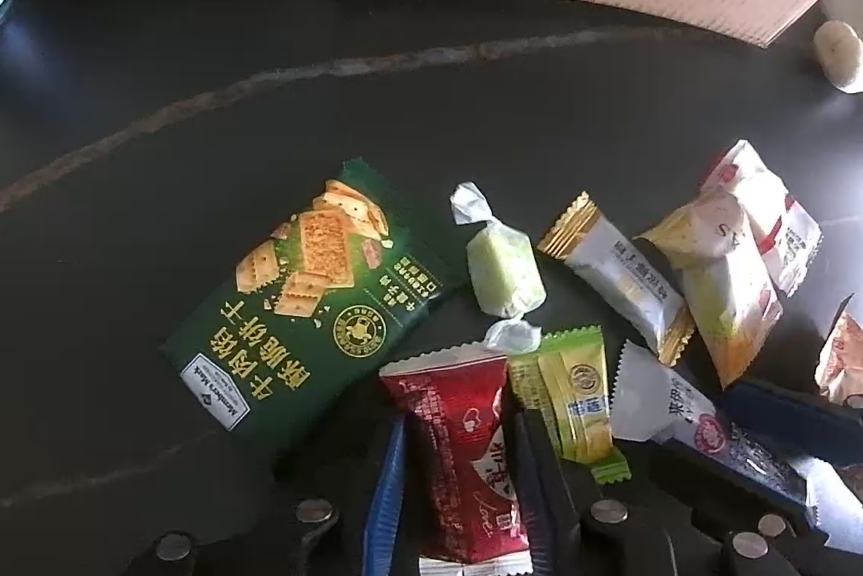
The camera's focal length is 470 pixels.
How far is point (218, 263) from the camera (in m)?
0.129
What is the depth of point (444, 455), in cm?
11.4
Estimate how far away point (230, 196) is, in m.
0.134
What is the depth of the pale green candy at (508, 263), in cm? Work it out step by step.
True size ≈ 2.0 cm
Opposite edges: (469, 274), (534, 256)
Size in pixels = √((534 − 469)² + (274 − 256)²) = 67 px
Distance = focal length × true size / size in pixels = 470 × 2.0 / 67 = 14.0 cm
